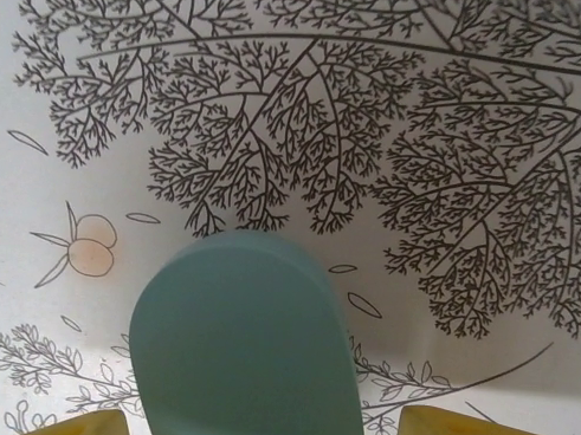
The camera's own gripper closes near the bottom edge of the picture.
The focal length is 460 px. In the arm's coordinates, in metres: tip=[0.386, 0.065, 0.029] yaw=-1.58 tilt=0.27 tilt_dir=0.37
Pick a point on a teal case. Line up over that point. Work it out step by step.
Teal case: pixel (249, 378)
Where the gripper would land: (263, 429)
Gap right in the picture ~ -0.002 m
Gap up in the picture ~ 0.016 m
Picture right, in the arm's axes = (cos(yaw), sin(yaw)) = (cos(-1.58), sin(-1.58)) = (-0.009, -1.000)
Picture up, in the arm's axes = (-sin(yaw), cos(yaw)) = (1.000, -0.009)
Move = gap right * picture right + gap up * picture up = -0.002 * (-0.009, -1.000) + 0.016 * (1.000, -0.009) = (0.016, 0.002) m
New position = tip + move = (0.386, 0.065) + (0.016, 0.002) = (0.402, 0.067) m
Distance to move = sqrt(0.016**2 + 0.002**2) = 0.016 m
Lined up already (within 0.02 m)? 0.016 < 0.02, so yes
